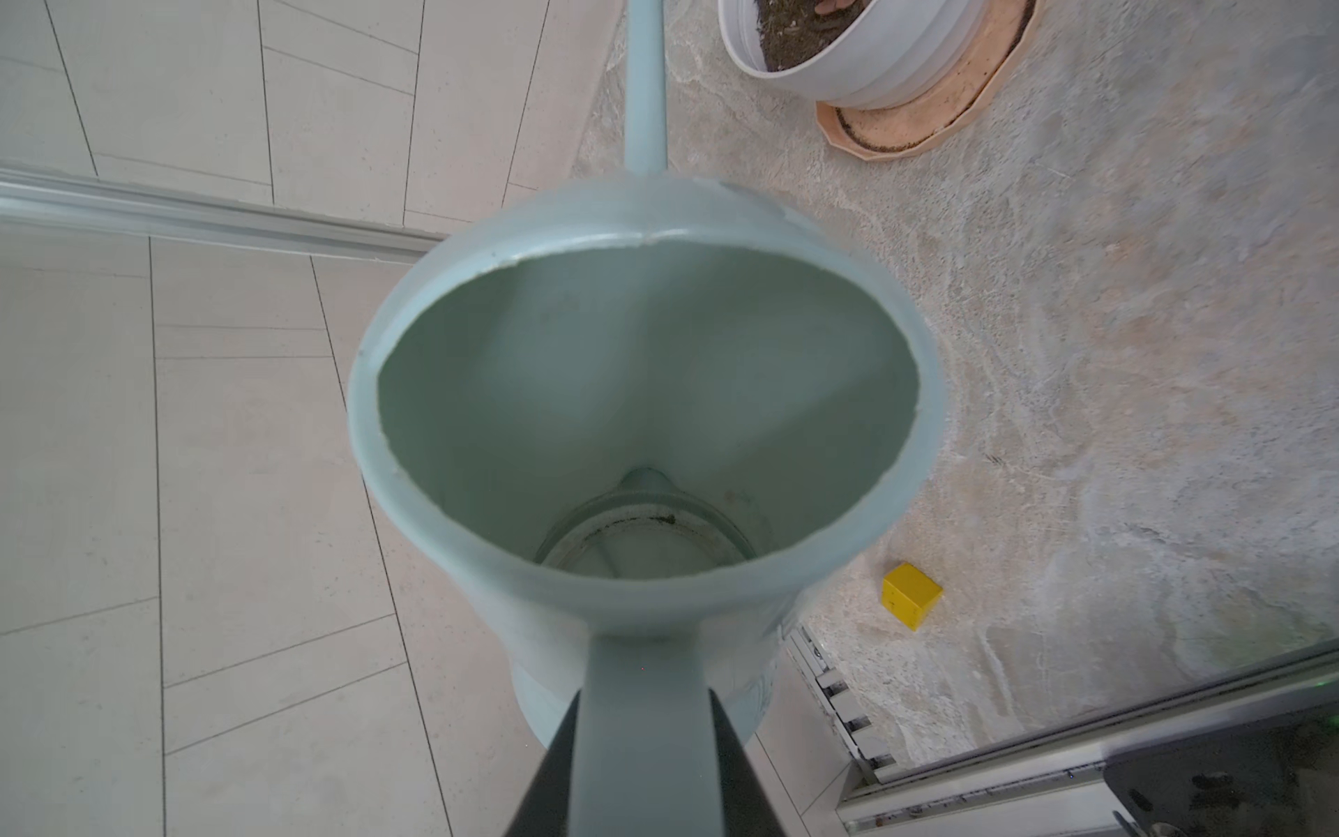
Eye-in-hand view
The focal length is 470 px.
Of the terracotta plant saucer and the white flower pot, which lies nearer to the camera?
The white flower pot.

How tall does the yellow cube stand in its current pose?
0.028 m.

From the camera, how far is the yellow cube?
0.323 m.

